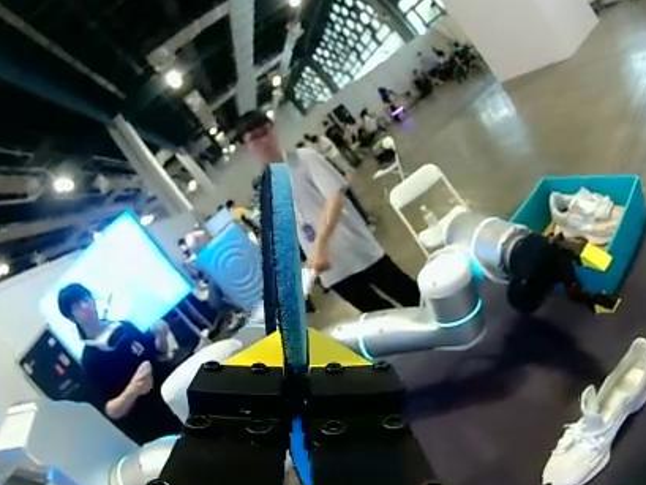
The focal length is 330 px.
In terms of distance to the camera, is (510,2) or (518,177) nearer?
(518,177)

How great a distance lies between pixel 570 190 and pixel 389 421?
40.22 inches

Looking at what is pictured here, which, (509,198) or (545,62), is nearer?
(509,198)

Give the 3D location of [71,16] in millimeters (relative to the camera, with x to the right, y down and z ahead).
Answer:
(-3131, -2760, 2523)

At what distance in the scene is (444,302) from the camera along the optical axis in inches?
21.52

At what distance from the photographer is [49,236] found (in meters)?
4.828

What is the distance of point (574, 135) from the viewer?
241.4 centimetres

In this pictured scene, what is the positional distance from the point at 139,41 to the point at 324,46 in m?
4.475

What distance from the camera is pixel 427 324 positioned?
1.913ft

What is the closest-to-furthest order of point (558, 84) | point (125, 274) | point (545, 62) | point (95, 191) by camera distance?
1. point (125, 274)
2. point (558, 84)
3. point (545, 62)
4. point (95, 191)

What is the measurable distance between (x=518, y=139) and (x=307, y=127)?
15.654ft

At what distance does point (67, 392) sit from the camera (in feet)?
6.312

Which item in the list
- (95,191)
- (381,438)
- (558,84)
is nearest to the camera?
(381,438)

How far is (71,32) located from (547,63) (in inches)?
289.61

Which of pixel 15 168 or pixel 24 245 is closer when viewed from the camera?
pixel 15 168

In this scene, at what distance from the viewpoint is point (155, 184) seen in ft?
17.912

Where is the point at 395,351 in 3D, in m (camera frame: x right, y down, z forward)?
(0.143, 0.215, 0.619)

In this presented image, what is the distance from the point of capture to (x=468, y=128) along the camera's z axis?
4645 millimetres

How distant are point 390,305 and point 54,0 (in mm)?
4696

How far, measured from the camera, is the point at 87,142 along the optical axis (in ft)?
15.525

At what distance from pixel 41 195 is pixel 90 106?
1.861m

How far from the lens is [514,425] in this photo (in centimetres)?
52.4

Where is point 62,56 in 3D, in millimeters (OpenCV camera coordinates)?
(-3545, -2461, 2943)
